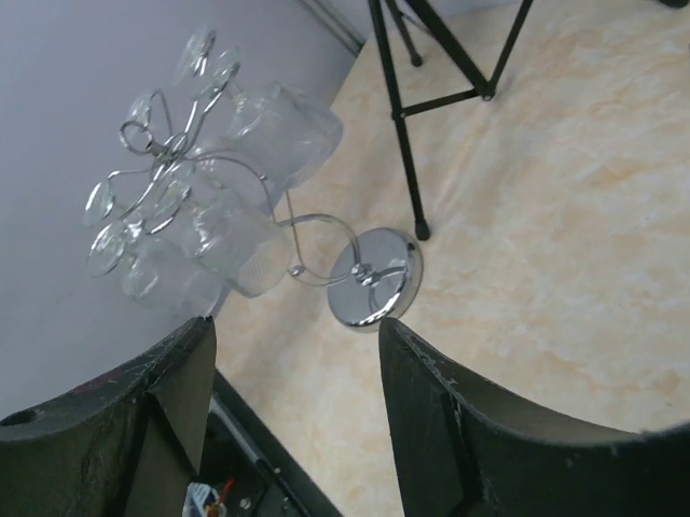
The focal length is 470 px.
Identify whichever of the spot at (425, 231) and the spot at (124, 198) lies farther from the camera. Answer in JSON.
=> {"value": "spot at (124, 198)"}
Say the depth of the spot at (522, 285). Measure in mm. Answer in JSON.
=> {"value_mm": 496}
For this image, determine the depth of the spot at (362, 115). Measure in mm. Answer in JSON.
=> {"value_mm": 825}
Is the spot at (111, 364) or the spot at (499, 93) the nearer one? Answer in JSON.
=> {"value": "spot at (499, 93)"}
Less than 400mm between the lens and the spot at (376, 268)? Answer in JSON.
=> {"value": false}
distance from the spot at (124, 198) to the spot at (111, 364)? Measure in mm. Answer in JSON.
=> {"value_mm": 315}
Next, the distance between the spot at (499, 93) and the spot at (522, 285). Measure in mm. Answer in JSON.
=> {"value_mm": 281}
